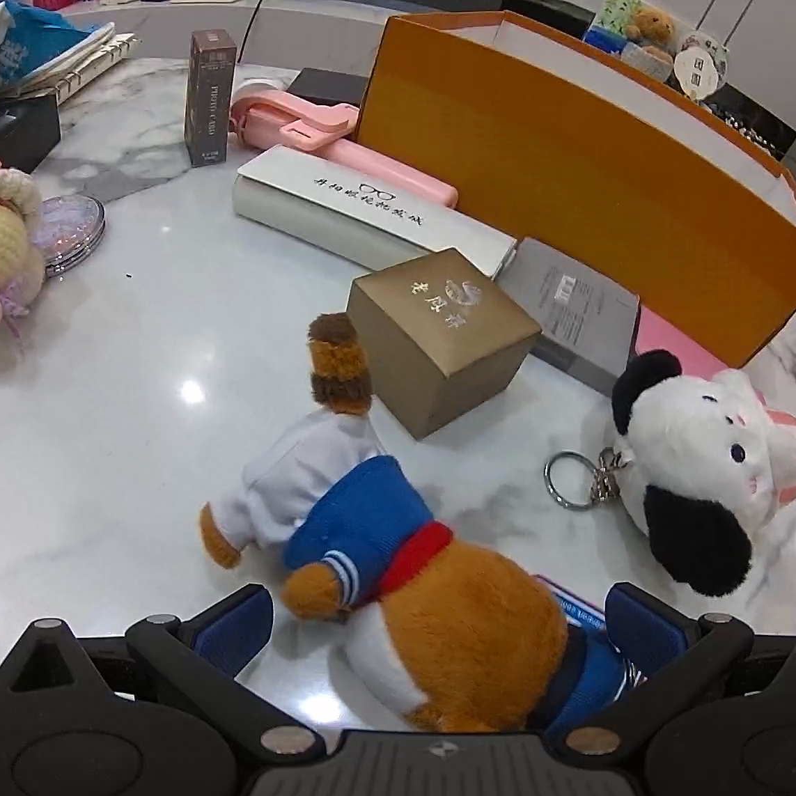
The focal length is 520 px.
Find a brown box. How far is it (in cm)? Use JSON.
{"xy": [445, 340], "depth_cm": 19.7}
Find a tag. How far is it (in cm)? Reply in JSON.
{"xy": [696, 74], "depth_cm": 101.0}
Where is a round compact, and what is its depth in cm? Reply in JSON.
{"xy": [74, 221], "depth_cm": 22.2}
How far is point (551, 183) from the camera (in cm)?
27.6
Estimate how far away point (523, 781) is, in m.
0.053
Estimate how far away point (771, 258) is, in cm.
24.2
